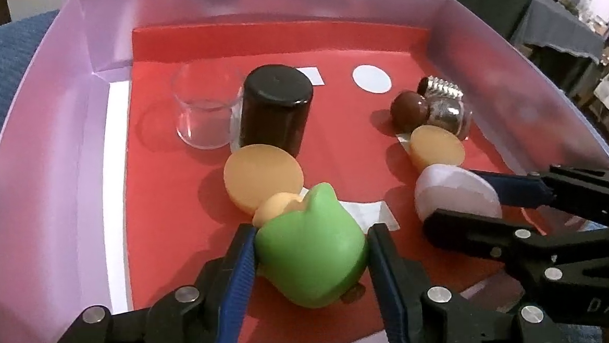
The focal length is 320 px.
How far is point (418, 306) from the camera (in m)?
0.073
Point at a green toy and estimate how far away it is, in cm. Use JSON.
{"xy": [312, 251], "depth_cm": 10.3}
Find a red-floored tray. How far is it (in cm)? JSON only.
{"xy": [182, 219], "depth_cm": 14.3}
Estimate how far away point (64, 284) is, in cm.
9.8
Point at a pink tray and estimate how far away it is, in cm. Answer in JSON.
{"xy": [48, 261], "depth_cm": 9.1}
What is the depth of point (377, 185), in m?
0.183
